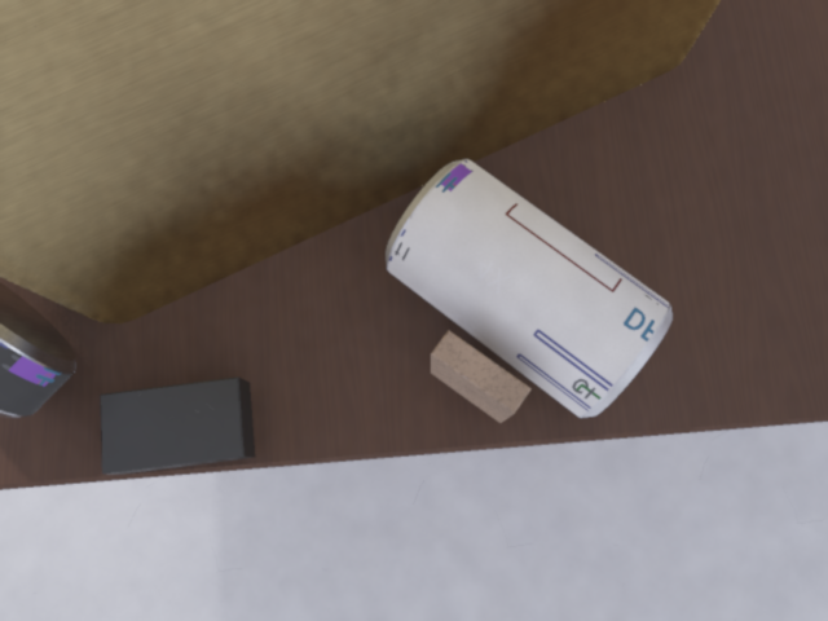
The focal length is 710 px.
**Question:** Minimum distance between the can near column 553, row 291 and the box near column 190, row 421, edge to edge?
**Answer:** 0.09 meters

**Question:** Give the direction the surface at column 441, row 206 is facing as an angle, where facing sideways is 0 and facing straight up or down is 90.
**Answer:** 86°

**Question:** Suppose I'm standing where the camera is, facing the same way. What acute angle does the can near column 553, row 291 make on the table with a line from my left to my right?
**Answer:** 38°

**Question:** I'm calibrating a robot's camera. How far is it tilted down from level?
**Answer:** 77°

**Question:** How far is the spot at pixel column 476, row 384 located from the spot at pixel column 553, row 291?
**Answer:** 0.05 meters

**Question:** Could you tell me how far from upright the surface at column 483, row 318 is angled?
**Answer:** 31°

